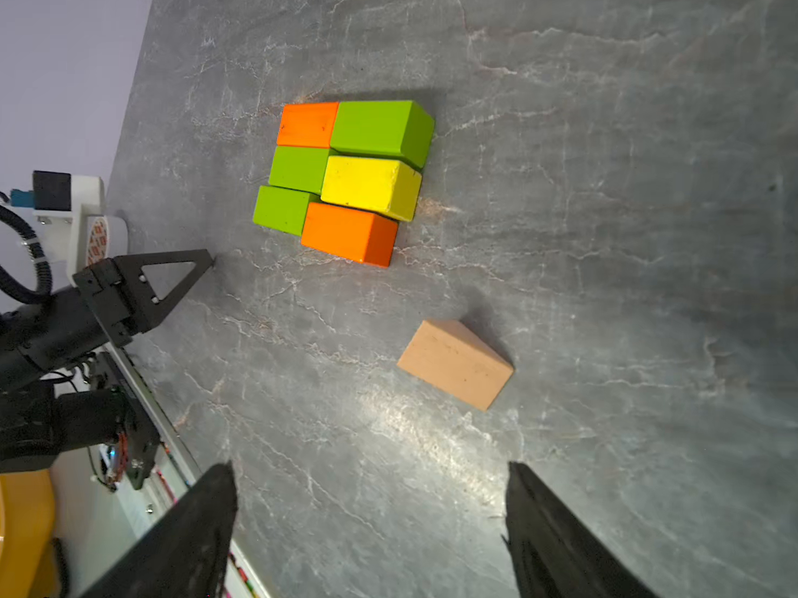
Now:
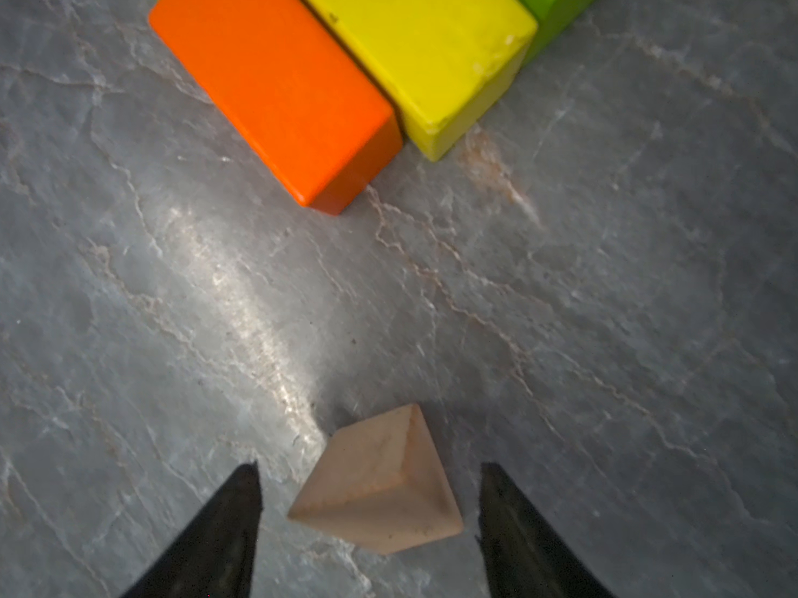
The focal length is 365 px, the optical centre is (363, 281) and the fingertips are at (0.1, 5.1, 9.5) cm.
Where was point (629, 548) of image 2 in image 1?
[603, 322]
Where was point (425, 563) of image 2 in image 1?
[509, 404]
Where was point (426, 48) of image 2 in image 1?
[373, 190]
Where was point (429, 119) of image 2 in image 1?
[384, 208]
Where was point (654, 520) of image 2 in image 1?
[604, 299]
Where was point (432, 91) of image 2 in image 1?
[380, 200]
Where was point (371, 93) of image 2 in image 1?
[365, 214]
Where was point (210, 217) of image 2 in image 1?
[346, 302]
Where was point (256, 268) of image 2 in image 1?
[370, 310]
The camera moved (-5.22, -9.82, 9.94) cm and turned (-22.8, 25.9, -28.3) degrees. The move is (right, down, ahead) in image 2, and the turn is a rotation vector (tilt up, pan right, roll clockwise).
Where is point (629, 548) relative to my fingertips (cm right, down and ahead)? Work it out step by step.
In image 1: (603, 322)
Lens distortion: small
With the camera's turn undone = (603, 322) rotated by (22.8, -25.9, 28.3) degrees = (407, 239)
Disparity in y = 239 - 548 = -309 px
Pixels from centre = 239 - 281 = -42 px
Depth = (focal length * move down - pixels from centre * move ahead) / disparity = (365 * (-9.82) - (-42) * 9.94) / (-309) = (-3584.3 - (-417.48)) / (-309) = -3166.82 / (-309) = 10.2 cm
Right of the camera ~ 7.5 cm
Down from the camera ~ 7.0 cm
Offset = (right, down, depth) - fingertips = (7.5, 7.0, 10.2) - (0.1, 5.1, 9.5) = (7.4, 1.9, 0.7) cm
If I closed now, would that point be between the fingertips? no
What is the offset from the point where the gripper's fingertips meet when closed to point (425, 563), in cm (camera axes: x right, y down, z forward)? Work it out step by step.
In image 1: (509, 404)
Lens distortion: small
With the camera's turn undone = (509, 404) rotated by (22.8, -25.9, 28.3) degrees = (304, 265)
Disparity in y = 265 - 563 = -298 px
Pixels from centre = 265 - 281 = -16 px
Depth = (focal length * move down - pixels from centre * move ahead) / disparity = (365 * (-9.82) - (-16) * 9.94) / (-298) = (-3584.3 - (-159.04)) / (-298) = -3425.26 / (-298) = 11.5 cm
Right of the camera ~ 1.9 cm
Down from the camera ~ 8.3 cm
Offset = (right, down, depth) - fingertips = (1.9, 8.3, 11.5) - (0.1, 5.1, 9.5) = (1.8, 3.2, 2.0) cm
If I closed now, would that point be between the fingertips? no
